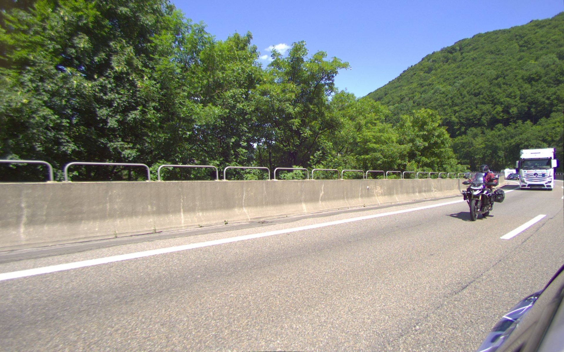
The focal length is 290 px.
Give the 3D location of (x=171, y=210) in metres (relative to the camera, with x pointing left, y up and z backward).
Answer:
(2.71, -0.91, -7.36)

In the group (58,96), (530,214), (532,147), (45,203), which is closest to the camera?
(45,203)

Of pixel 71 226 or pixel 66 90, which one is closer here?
pixel 71 226

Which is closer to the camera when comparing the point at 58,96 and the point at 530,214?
the point at 58,96

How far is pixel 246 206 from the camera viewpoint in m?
8.87

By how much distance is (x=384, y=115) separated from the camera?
1090 inches

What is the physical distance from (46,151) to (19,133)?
1.23 m

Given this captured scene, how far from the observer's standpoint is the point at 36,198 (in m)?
5.69

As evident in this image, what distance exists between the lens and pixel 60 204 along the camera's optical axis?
233 inches

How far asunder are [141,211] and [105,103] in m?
6.17

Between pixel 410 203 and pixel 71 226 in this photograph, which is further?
pixel 410 203

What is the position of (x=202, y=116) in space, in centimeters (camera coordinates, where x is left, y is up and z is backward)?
(328, 235, -1260)

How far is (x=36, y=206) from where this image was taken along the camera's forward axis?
568 cm

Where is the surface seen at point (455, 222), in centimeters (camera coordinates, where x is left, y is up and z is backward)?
(-527, -143, -868)

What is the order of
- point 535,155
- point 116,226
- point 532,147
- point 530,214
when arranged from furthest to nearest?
point 532,147 → point 535,155 → point 530,214 → point 116,226

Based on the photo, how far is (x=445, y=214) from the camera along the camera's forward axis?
1050cm

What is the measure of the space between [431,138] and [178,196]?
31908 mm

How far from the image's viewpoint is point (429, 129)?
102 feet

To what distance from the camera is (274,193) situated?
379 inches

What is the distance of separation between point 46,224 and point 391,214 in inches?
388

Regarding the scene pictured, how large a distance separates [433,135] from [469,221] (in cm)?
2647

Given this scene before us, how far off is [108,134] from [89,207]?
20.3ft

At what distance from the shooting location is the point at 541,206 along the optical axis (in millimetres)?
13202
